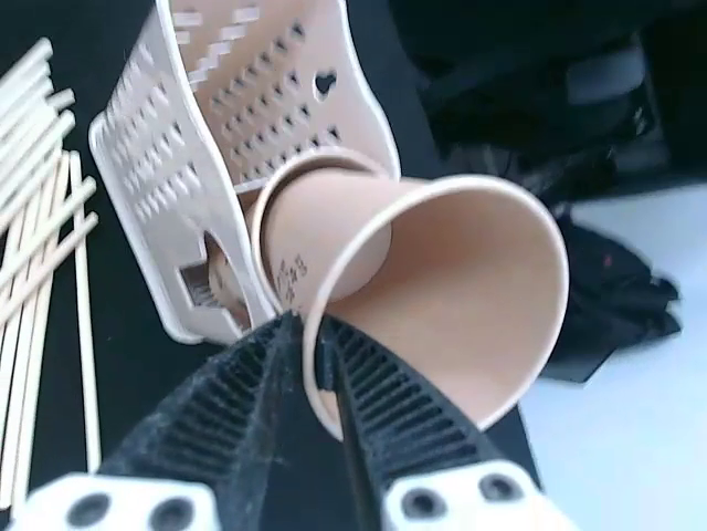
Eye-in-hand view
From the lens, point (127, 303) is about 0.29m away.
Looking at point (325, 482) and point (282, 19), what sits nearer the lens is point (282, 19).
In camera coordinates, point (203, 351) has a depth of 0.31m.
Given point (333, 123) and point (151, 96), the farther one from the lens is point (333, 123).
The camera is separated from point (482, 498) by 0.08m.
Measured in 3D, the distance from point (127, 303) to point (151, 96) is 0.14m.
